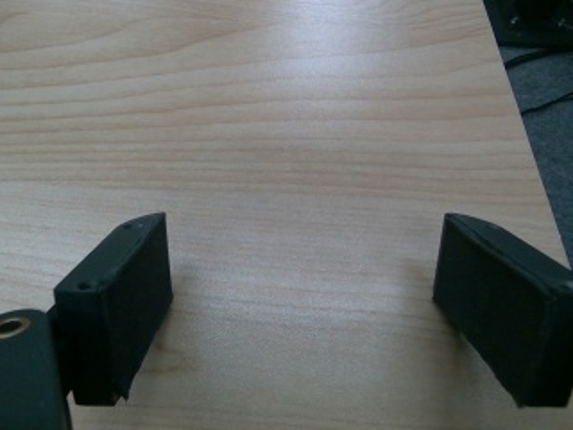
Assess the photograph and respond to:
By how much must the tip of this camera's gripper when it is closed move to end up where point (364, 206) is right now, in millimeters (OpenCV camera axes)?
(19, -9, 7)

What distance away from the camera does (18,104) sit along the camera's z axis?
5.32 inches

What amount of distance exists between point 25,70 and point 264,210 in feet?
0.362

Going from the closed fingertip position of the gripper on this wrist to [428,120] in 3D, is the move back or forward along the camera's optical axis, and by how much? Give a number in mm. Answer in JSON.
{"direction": "forward", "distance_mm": 25}

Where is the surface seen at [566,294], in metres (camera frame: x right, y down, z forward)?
(0.043, 0.012, 0.062)

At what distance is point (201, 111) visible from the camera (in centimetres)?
13.6

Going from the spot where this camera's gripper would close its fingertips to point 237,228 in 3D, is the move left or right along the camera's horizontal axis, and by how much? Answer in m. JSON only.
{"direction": "left", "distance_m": 0.019}

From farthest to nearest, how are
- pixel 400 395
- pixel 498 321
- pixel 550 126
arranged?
1. pixel 550 126
2. pixel 400 395
3. pixel 498 321

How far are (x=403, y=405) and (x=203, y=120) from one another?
0.105 meters

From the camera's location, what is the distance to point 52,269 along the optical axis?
0.106 metres

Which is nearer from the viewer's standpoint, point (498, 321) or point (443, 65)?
point (498, 321)

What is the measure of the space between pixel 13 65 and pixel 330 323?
0.496ft

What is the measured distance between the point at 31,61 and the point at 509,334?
0.178 metres

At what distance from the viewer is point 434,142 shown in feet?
0.436

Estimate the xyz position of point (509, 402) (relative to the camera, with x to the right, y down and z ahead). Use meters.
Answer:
(0.053, 0.045, 0.095)

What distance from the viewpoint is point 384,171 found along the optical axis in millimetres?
126

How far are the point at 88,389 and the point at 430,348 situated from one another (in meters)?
0.079

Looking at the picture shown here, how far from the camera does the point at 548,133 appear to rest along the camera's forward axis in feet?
3.555

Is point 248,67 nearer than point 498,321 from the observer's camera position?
No

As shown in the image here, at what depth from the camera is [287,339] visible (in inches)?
3.92

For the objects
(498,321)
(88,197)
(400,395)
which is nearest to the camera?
(498,321)

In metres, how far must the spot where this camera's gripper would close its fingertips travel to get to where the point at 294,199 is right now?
0.013

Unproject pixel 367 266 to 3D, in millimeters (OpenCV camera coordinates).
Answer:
(23, 14, 110)

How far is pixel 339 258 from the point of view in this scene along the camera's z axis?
0.111 m

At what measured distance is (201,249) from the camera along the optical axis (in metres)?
0.111

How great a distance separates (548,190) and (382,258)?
1.078 metres

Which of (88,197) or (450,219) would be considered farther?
(88,197)
